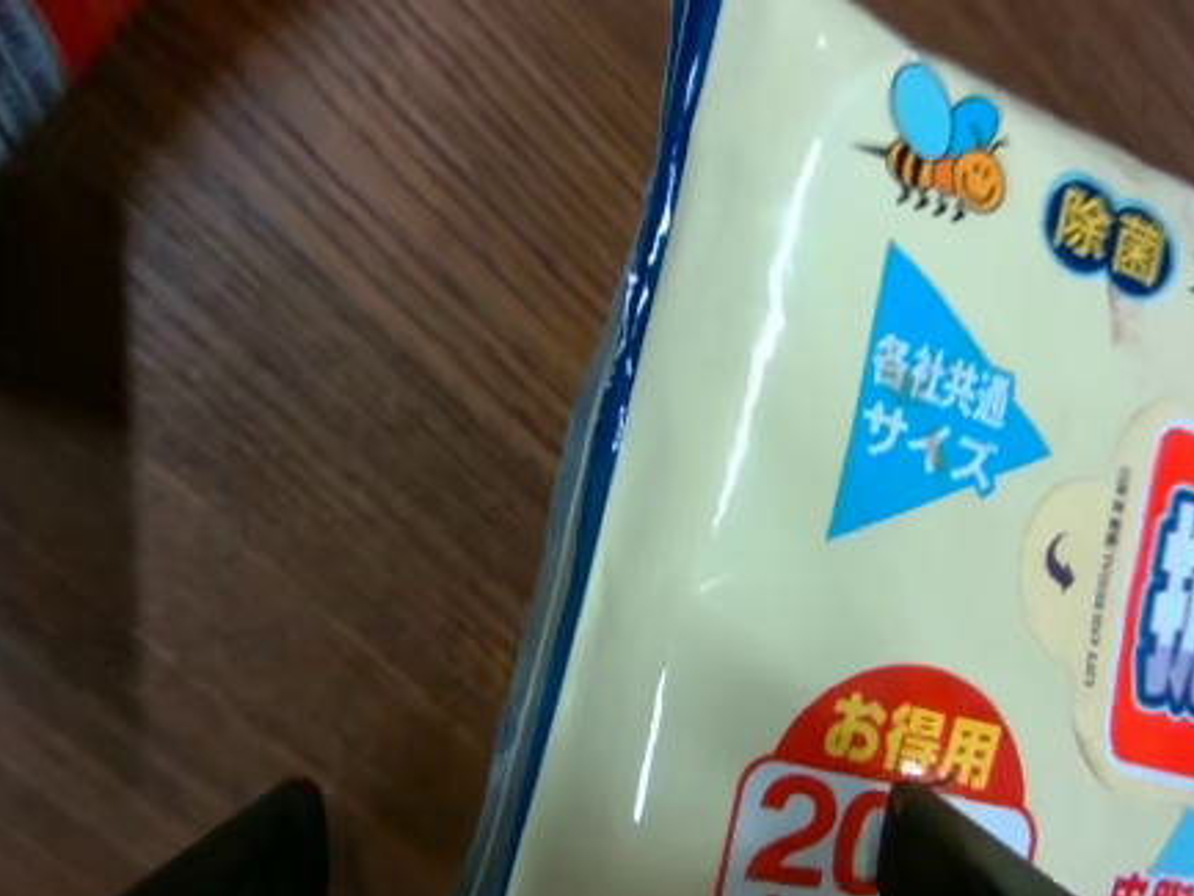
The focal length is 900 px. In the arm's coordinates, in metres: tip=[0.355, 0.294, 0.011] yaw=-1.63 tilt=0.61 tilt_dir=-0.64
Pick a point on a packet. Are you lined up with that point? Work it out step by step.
Packet: at (1027, 508)
Going straight down, the gripper lands at: (601, 822)
Error right in the picture ≈ 0.049 m
Error up in the picture ≈ 0.034 m
Picture right, in the arm's axes = (cos(yaw), sin(yaw)) = (cos(-1.63), sin(-1.63)) = (-0.059, -0.998)
Picture up, in the arm's axes = (-sin(yaw), cos(yaw)) = (0.998, -0.059)
Move = error right · picture right + error up · picture up = 0.049 · (-0.059, -0.998) + 0.034 · (0.998, -0.059) = (0.031, -0.051) m
New position = tip + move = (0.355, 0.294) + (0.031, -0.051) = (0.386, 0.243) m
Distance to move = √(0.031² + (-0.051)²) = 0.060 m
Lined up (within 0.02 m)? 0.060 ≥ 0.02, so no
